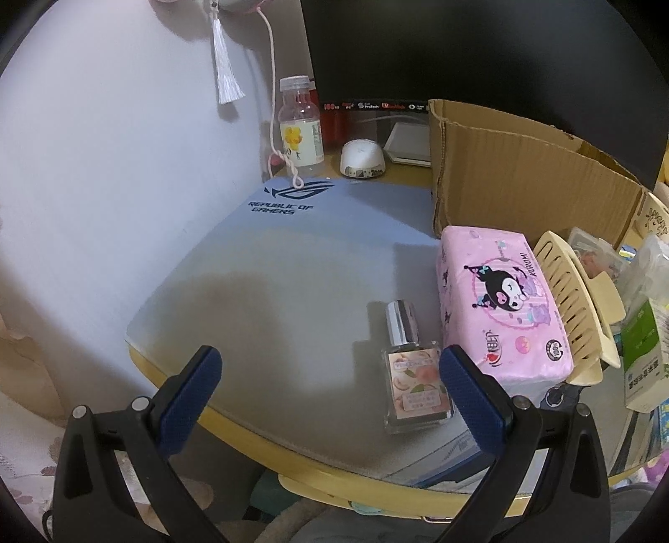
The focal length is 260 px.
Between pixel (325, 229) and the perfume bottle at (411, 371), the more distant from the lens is pixel (325, 229).
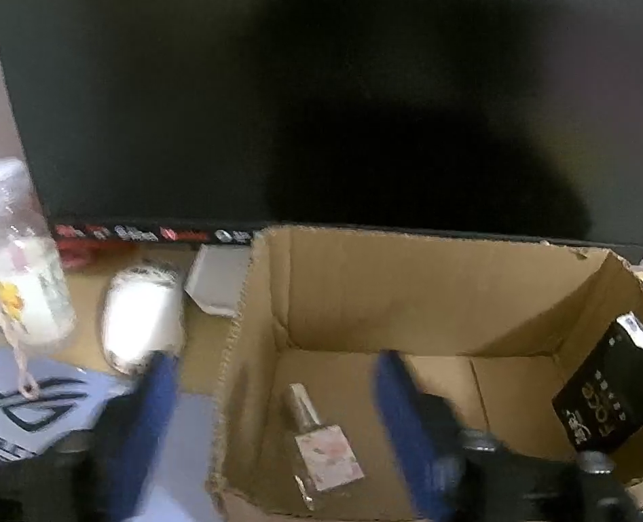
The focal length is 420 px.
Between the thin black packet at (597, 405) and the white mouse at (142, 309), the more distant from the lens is the white mouse.
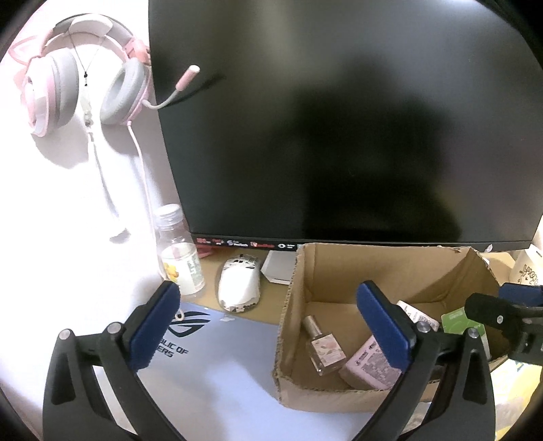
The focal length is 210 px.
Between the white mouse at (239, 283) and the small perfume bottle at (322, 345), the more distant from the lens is the white mouse.
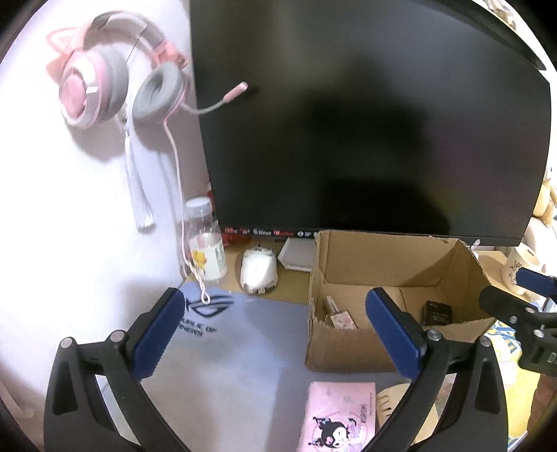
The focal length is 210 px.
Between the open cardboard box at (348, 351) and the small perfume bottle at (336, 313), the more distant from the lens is the small perfume bottle.
